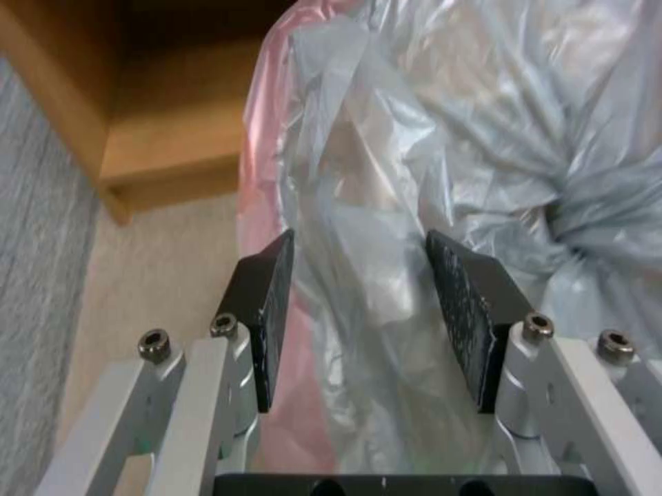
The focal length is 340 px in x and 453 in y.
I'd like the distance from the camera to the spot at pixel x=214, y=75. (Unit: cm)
49 cm

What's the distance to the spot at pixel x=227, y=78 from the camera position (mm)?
485 mm

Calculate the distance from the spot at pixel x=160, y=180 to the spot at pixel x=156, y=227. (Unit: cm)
5 cm

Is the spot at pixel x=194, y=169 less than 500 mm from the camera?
Yep

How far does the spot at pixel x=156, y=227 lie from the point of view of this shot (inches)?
18 in

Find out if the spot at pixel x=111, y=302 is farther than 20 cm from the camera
Yep

